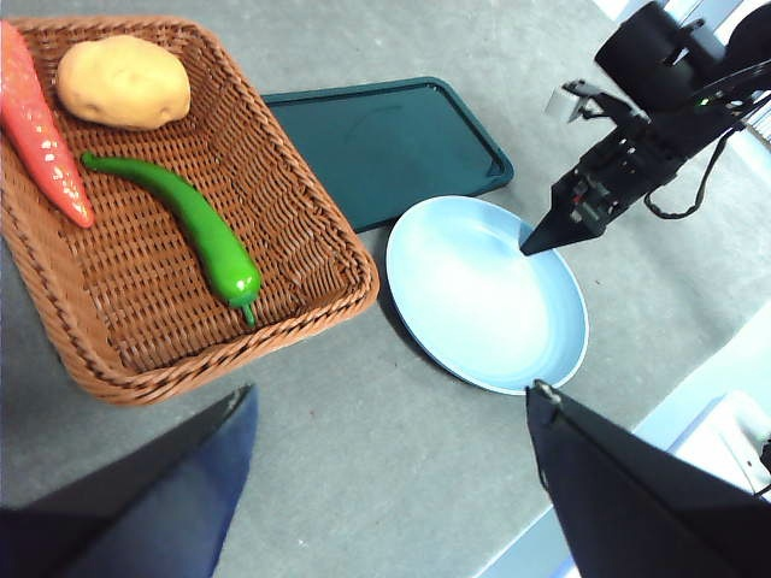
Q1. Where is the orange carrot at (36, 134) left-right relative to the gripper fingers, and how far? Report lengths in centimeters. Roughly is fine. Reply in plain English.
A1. Lining my fingers up with the orange carrot at (36, 134) takes a sideways move of 23 centimeters to the left.

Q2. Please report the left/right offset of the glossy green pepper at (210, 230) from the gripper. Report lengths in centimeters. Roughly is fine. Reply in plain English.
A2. The sideways correction needed to align the end effector with the glossy green pepper at (210, 230) is 13 centimeters to the left.

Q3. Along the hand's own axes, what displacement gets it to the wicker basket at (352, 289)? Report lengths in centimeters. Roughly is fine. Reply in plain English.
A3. The TCP reaches the wicker basket at (352, 289) after a tool-frame translation of 3 centimeters to the left, 6 centimeters down and 24 centimeters forward.

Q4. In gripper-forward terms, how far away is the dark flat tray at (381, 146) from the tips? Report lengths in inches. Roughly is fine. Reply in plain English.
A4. Depth-wise, along the approach, the dark flat tray at (381, 146) lies in front of the fingers by 18 inches.

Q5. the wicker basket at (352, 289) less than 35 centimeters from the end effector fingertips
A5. Yep

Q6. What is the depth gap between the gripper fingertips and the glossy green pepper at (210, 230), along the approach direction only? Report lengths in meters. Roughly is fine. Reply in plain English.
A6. In the gripper's forward direction, the gap from the tips to the glossy green pepper at (210, 230) measures 0.25 meters.

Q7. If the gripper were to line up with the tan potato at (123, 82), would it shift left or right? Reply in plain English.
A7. Compared with the jaws, the tan potato at (123, 82) is off to the left.

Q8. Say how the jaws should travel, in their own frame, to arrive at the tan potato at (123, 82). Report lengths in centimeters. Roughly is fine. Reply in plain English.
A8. In the end effector's own frame, reaching the tan potato at (123, 82) takes a move of 19 centimeters to the left, 7 centimeters up and 30 centimeters forward.

